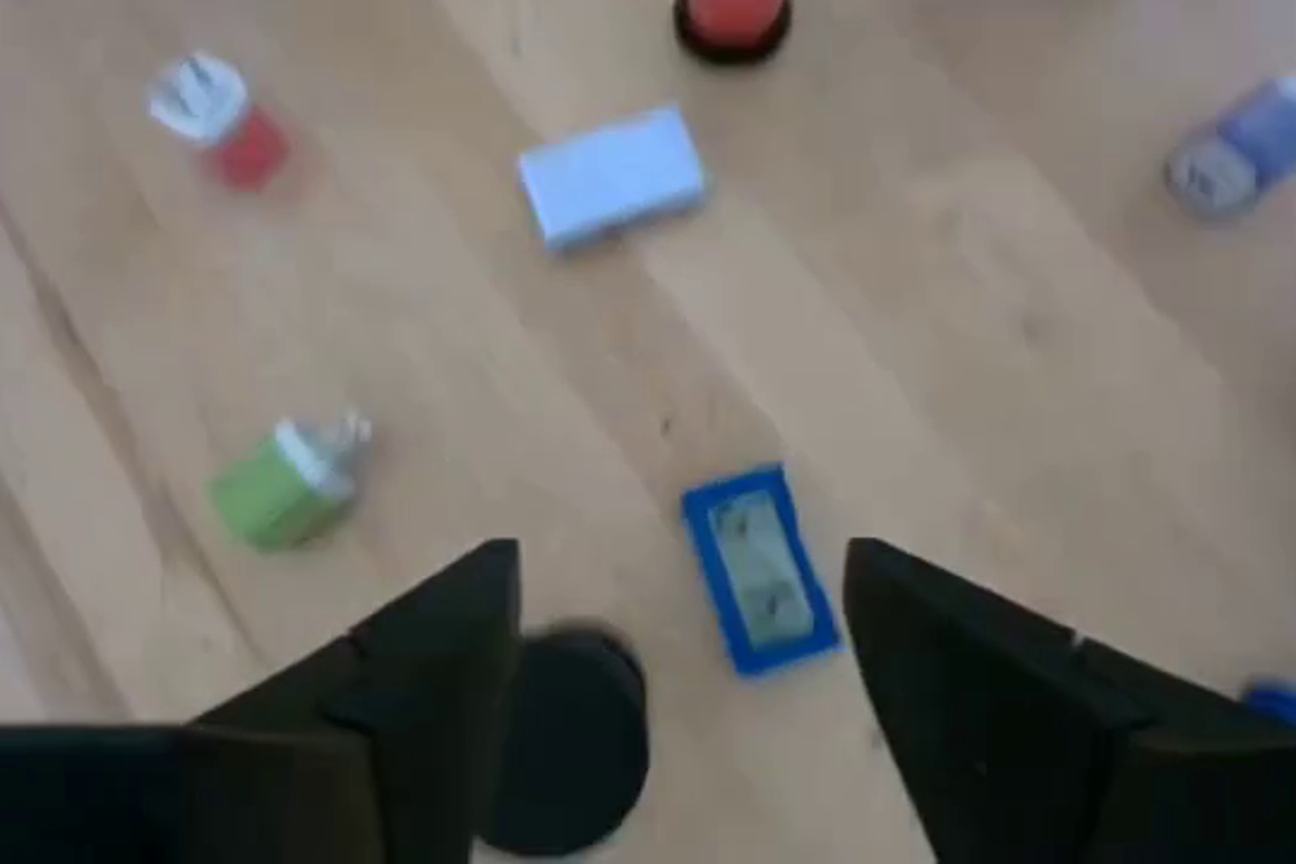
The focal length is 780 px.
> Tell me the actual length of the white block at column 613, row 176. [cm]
6.2
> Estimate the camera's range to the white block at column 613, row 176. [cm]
27.9
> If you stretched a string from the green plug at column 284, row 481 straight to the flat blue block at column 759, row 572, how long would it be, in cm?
15.5
